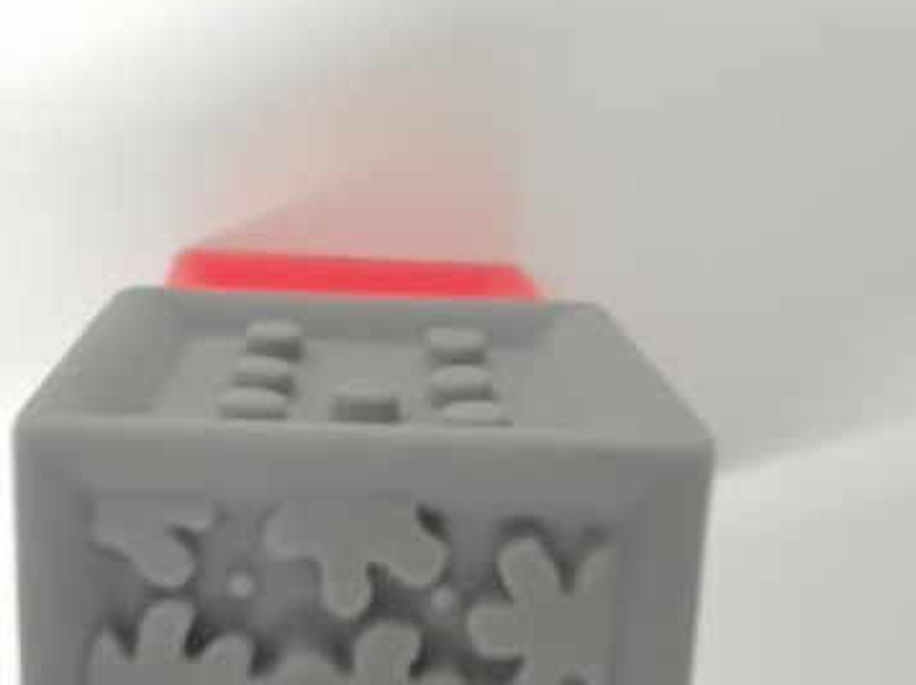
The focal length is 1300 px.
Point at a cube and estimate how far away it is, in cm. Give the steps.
Position in the image: (360, 552)
Edges: (24, 640), (688, 663)
Span in pixels = sqrt((688 - 24)**2 + (663 - 640)**2) = 664 px
Actual span ~ 5.5 cm
Distance = focal length * actual span / span in pixels = 1300 * 5.5 / 664 = 10.8 cm
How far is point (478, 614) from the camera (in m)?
0.107
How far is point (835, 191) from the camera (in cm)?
19.9
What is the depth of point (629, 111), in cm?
19.6
